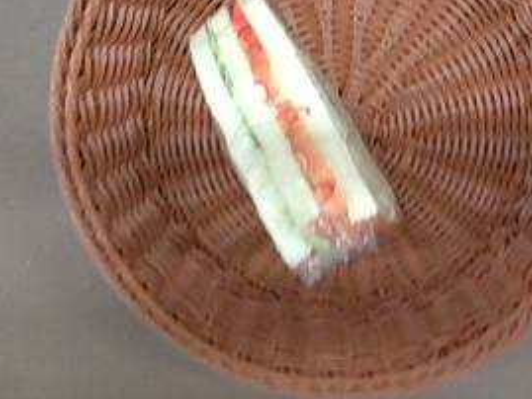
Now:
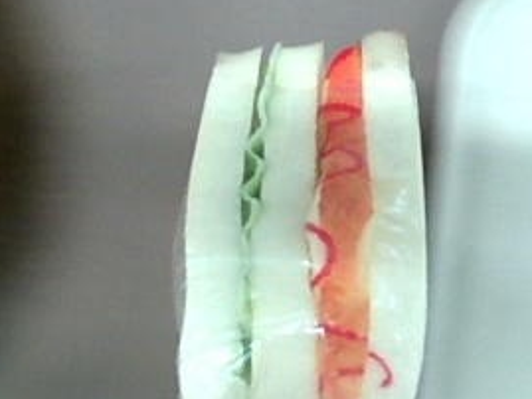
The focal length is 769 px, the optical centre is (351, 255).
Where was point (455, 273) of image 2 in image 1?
out of view
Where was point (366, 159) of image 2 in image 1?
out of view
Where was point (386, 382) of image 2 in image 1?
out of view
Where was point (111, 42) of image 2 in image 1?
out of view
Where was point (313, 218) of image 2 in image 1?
out of view
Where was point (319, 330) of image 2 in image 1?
out of view
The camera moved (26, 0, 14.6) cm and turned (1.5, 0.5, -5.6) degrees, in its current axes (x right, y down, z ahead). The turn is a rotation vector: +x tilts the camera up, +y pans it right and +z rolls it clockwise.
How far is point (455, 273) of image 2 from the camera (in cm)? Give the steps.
Same point in image 1: out of view, so can't triangulate
Depth by eye ≈ 30.3 cm
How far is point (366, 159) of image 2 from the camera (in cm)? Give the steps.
Same point in image 1: out of view, so can't triangulate
Depth by eye ≈ 15.6 cm
